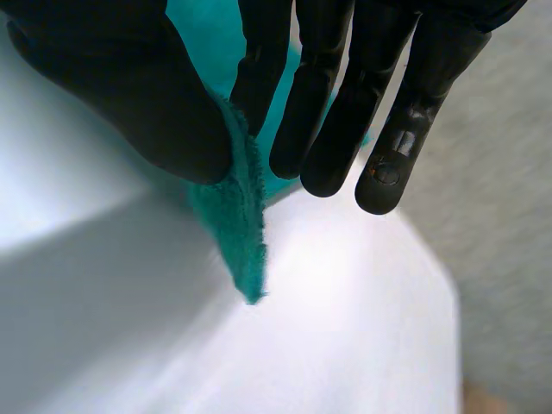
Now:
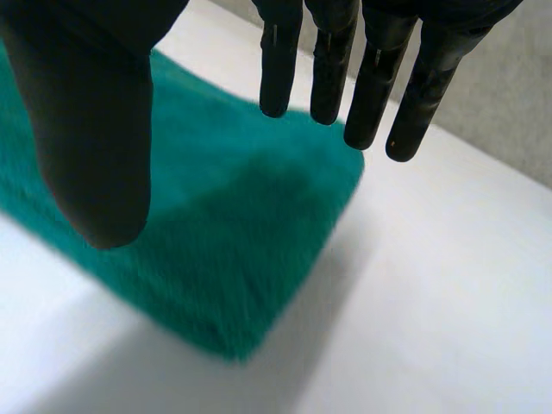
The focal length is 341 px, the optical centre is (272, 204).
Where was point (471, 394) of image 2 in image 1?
[152, 355]
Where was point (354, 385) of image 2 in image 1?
[19, 329]
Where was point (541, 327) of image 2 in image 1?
[277, 314]
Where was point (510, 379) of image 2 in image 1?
[206, 349]
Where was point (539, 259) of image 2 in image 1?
[327, 259]
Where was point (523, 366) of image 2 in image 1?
[229, 342]
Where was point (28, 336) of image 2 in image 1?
out of view
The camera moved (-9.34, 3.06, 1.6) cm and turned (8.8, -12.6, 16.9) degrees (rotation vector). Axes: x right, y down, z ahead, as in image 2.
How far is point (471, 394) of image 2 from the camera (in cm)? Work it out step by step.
Same point in image 1: (152, 355)
Lens distortion: small
Corrected for the turn = (152, 355) rotated by (-8.8, 12.6, -16.9) degrees = (282, 434)
Shift in x = 282 - 471 = -189 px
Pixels from centre = 282 - 272 = 10 px
Depth = (focal length * move right - pixels from centre * move ahead) / shift = (341 * (-9.34) - 10 * 1.6) / (-189) = (-3184.94 - 16) / (-189) = -3200.94 / (-189) = 16.9 cm
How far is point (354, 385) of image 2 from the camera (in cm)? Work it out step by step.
Same point in image 1: (19, 329)
Lens distortion: small
Corrected for the turn = (19, 329) rotated by (-8.8, 12.6, -16.9) degrees = (155, 430)
Shift in x = 155 - 354 = -199 px
Pixels from centre = 155 - 272 = -117 px
Depth = (focal length * move right - pixels from centre * move ahead) / shift = (341 * (-9.34) - (-117) * 1.6) / (-199) = (-3184.94 - (-187.2)) / (-199) = -2997.74 / (-199) = 15.1 cm
